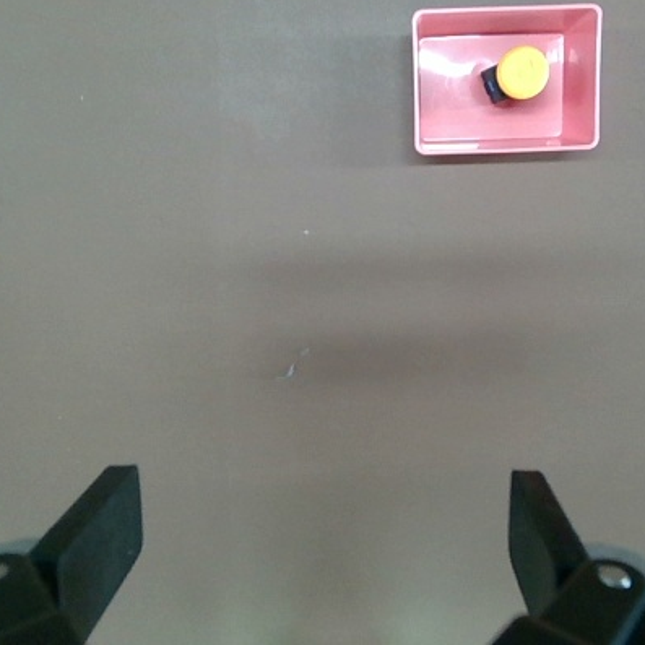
how far up or down should you move the gripper, in its own frame, to line up on the pink-red box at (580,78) in mm?
Answer: 165 up
What's the remaining forward stroke to the pink-red box in mm?
Answer: 369
Up or down relative to the camera picture to get the arm pointing at the yellow button?
Answer: up
Is the pink-red box sitting left or right of the fingertips?
Answer: right
How much left-right adjustment before the fingers are lined up with the yellow button in mm?
Answer: 127 right
Along the viewing direction, how far away is the yellow button in mm?
Answer: 471
